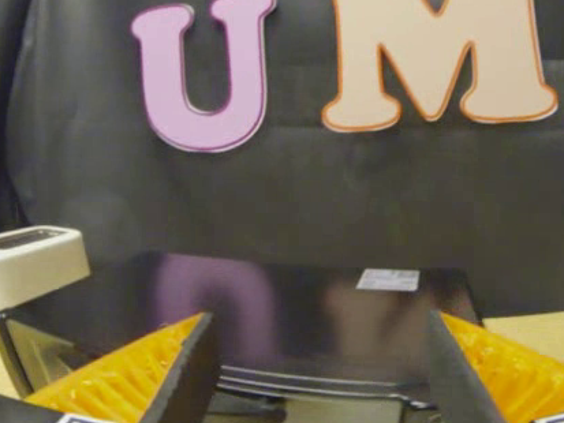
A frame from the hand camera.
The scene depth at the black toaster oven near (280,317) is 315mm.
The black toaster oven near (280,317) lies at a distance from the white pop-up toaster near (15,269) of about 453mm.
The white pop-up toaster near (15,269) lies at roughly 560mm from the camera.
Of the spot at pixel (312,23) and the spot at pixel (541,25), the one sitting further away is the spot at pixel (312,23).
The real-world distance between the spot at pixel (152,373) and the spot at pixel (312,23) is approximately 639mm.
A string stretched from the spot at pixel (441,135) to the spot at pixel (493,26) would measure 202mm.
